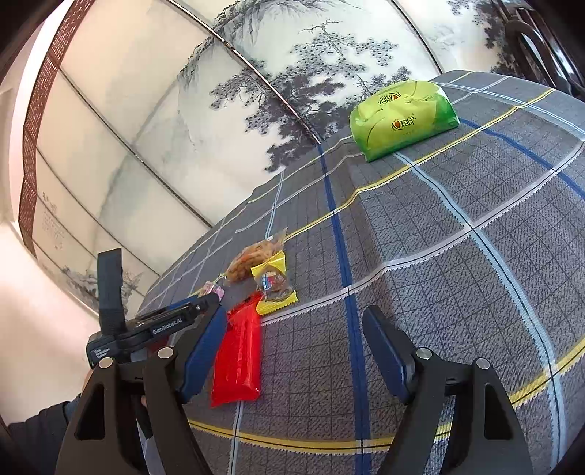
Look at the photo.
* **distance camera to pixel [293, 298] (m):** 0.19
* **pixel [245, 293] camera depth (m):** 0.26
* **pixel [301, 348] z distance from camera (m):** 0.15
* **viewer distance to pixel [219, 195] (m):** 0.73
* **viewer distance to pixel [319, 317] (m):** 0.16
